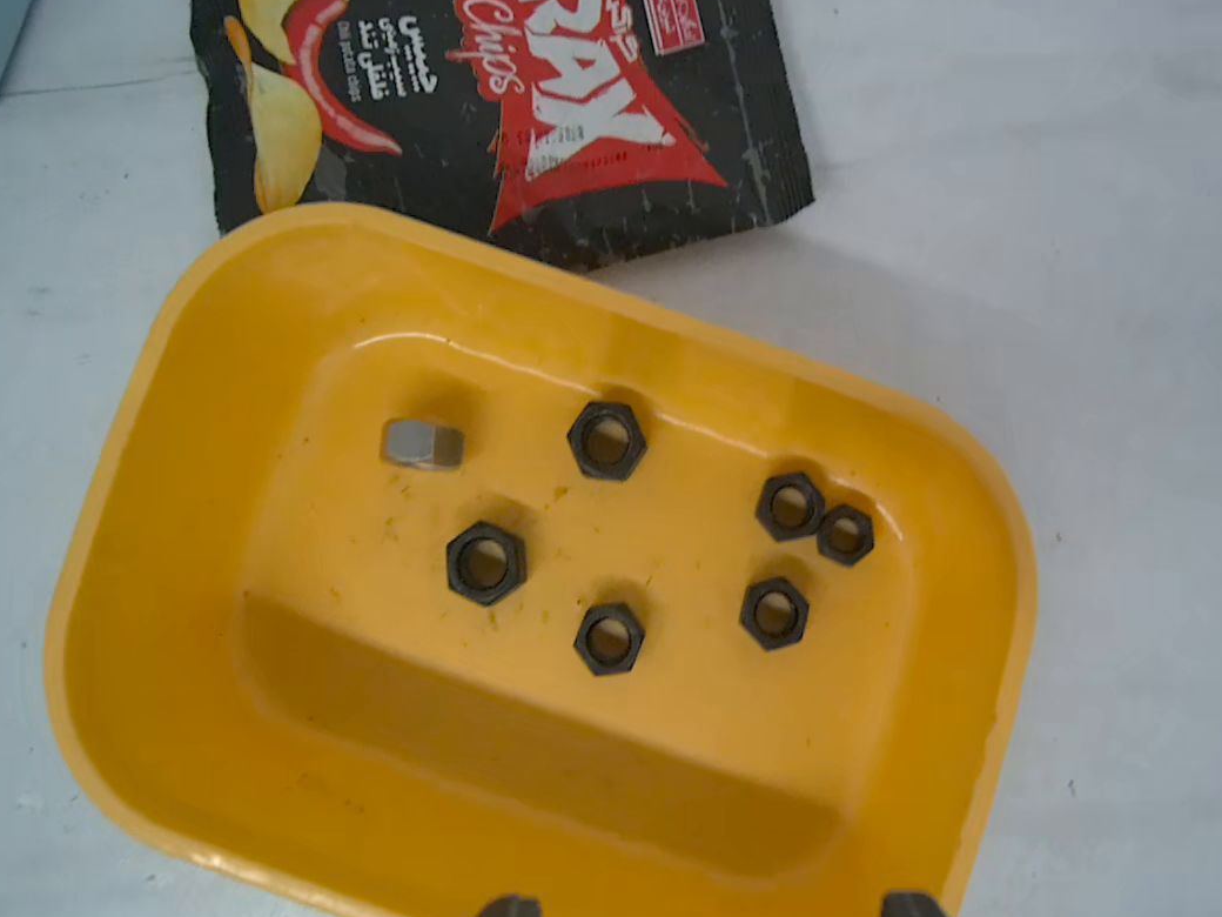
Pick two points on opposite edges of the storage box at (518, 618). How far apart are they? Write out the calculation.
True size ≈ 24.4 cm
Opposite edges: (96, 473), (997, 783)
Size in pixels = √((997 - 96)² + (783 - 473)²) = 953 px
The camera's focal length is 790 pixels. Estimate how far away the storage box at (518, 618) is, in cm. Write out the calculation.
Depth = focal length · true size / size in pixels = 790 · 24.4 / 953 = 20.2 cm
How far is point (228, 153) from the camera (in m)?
0.274
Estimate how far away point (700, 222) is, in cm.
27.2
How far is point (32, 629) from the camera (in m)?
0.264
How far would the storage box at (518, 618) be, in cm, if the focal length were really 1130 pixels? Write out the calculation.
Depth = focal length · true size / size in pixels = 1130 · 24.4 / 953 = 28.9 cm
